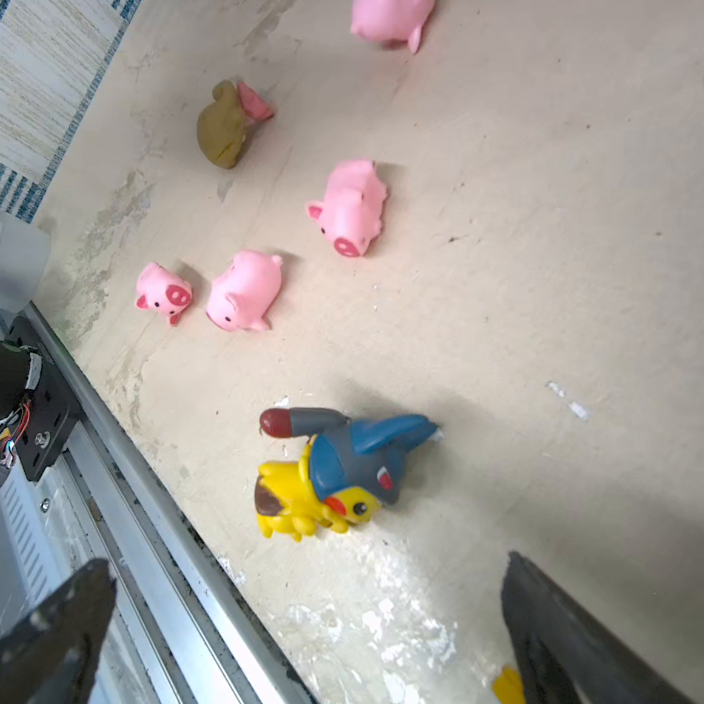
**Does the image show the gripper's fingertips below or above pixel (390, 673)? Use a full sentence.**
In the image, the gripper's fingertips are above pixel (390, 673).

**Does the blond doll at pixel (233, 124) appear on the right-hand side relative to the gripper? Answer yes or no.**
No.

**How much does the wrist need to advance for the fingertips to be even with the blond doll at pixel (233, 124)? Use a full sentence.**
Along the tool axis, the blond doll at pixel (233, 124) sits beyond the tool tip by 24.6 cm.

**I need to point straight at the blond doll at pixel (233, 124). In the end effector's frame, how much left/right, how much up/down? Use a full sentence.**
To center the blond doll at pixel (233, 124) on the tool axis, the gripper moves 4.6 cm to the left and 9.2 cm up.

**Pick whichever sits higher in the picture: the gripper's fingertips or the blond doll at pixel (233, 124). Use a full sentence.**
In the picture, the blond doll at pixel (233, 124) appears higher than the gripper's fingertips.

